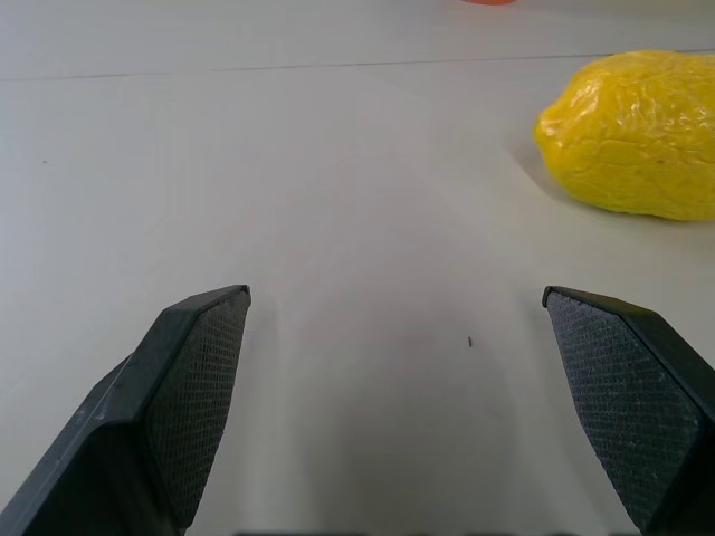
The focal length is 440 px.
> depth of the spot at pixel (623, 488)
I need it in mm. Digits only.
71
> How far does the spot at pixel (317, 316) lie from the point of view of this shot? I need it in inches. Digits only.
5.1
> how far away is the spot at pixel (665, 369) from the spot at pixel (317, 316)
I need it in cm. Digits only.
8.7
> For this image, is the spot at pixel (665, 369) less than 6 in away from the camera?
Yes.
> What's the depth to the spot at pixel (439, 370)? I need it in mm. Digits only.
117
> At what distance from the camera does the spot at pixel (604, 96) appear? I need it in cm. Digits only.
13.9
